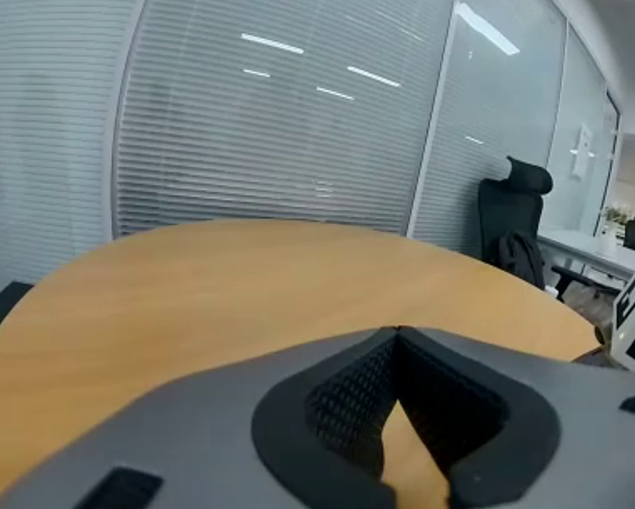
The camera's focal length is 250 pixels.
Q1. camera to pixel [392, 229] distance pls
Round it. Tell me briefly.
A1. Relative to the camera, pixel [392, 229] sits at a depth of 0.99 metres.

Q2. What's the extra depth of pixel [612, 144] beyond pixel [590, 25]? Round it. Tell me briefly.
A2. From the viewpoint, pixel [612, 144] is farther than pixel [590, 25] by approximately 0.67 metres.

Q3. Would pixel [265, 172] be more than 2 metres from the camera in this shot? Yes or no?
A3. no

Q4. At what distance from the camera does pixel [507, 254] appear? Round it. Tell me briefly.
A4. The camera sees pixel [507, 254] at a depth of 0.89 metres.

Q5. I want the one farther from the camera, pixel [292, 54] or pixel [547, 64]. Tell me briefly.
A5. Between pixel [292, 54] and pixel [547, 64], the greater distance from the camera belongs to pixel [547, 64].

Q6. Find the real distance, not the image one, between pixel [392, 229] and pixel [292, 54]. Round it. Tell me briefly.
A6. Taking depth into account, pixel [392, 229] and pixel [292, 54] are 0.74 metres apart.

